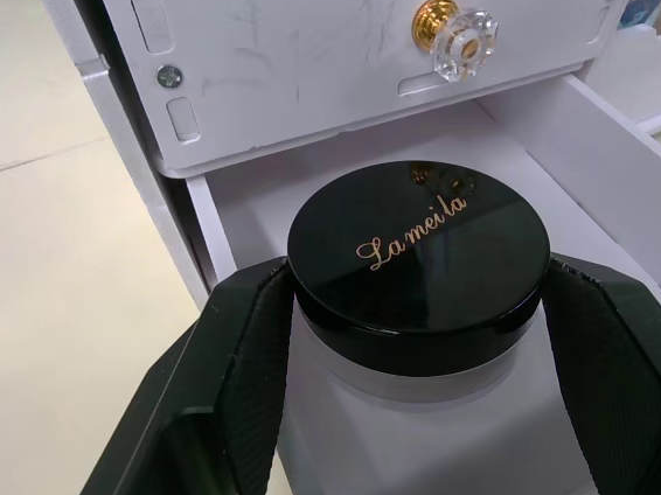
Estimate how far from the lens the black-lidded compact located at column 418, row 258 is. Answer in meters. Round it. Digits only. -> 0.09
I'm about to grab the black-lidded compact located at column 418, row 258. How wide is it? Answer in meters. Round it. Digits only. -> 0.05
